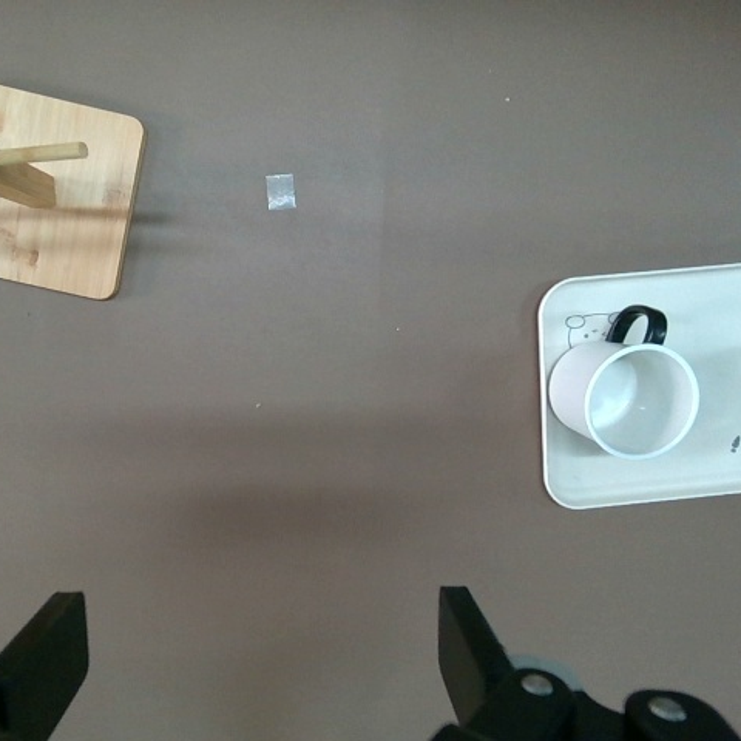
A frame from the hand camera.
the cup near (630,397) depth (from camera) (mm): 566
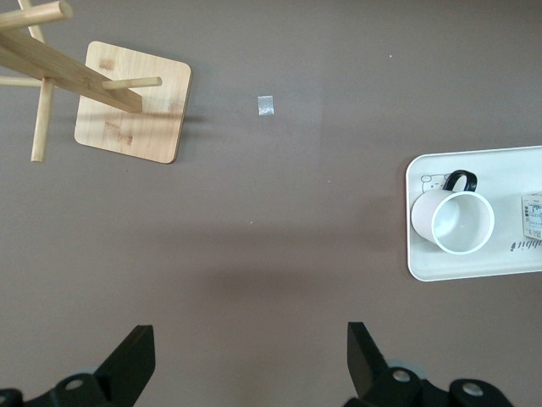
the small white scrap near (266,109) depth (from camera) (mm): 532
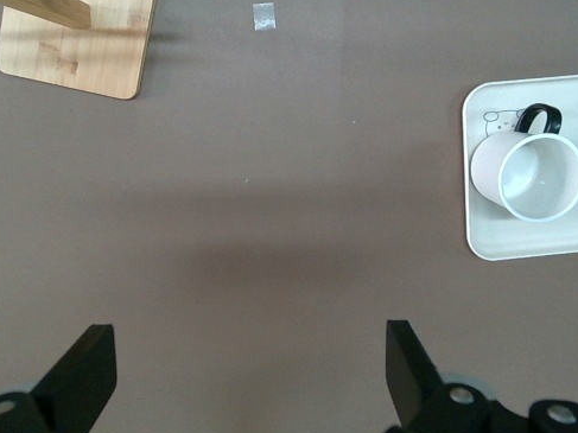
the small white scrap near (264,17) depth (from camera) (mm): 530
